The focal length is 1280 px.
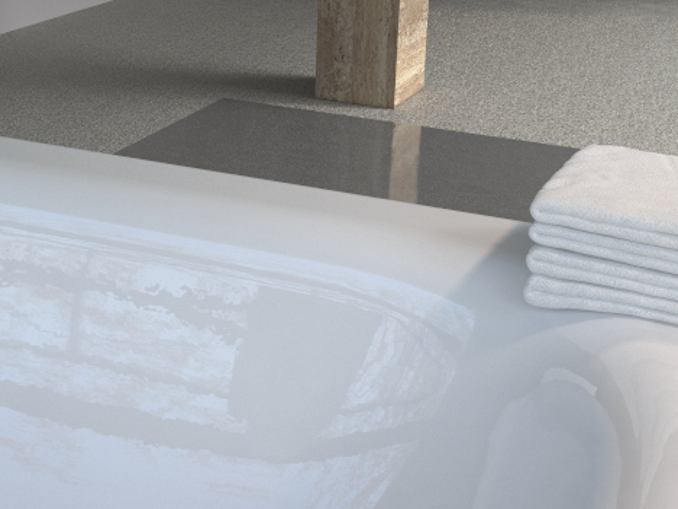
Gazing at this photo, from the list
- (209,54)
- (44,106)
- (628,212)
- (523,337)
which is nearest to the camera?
(628,212)

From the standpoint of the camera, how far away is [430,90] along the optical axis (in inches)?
180

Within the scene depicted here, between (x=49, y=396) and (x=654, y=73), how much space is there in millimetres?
3587

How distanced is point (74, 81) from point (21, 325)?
268 centimetres

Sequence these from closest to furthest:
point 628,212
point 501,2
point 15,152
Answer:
point 628,212
point 15,152
point 501,2

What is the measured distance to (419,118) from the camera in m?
4.22

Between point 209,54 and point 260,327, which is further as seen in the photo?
point 209,54

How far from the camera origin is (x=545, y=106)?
4.43m

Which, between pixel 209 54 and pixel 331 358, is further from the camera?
pixel 209 54

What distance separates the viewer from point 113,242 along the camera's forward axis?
1.89 meters

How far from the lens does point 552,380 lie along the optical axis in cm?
156

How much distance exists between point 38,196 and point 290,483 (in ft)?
1.91

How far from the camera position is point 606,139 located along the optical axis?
4068 millimetres

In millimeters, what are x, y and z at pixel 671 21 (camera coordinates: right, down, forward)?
(1567, -1099, 5982)

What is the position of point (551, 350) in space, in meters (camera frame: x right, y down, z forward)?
(0.26, 0.12, 1.59)

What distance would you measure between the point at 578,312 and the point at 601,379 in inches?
5.5

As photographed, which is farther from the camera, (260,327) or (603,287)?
(260,327)

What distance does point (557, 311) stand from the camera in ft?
5.30

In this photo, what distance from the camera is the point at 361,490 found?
174cm

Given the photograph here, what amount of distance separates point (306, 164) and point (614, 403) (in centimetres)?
237

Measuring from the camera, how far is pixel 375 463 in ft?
5.69

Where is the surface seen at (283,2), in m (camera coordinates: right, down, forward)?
(-0.26, -1.19, 6.03)

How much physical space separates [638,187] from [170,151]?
234 centimetres
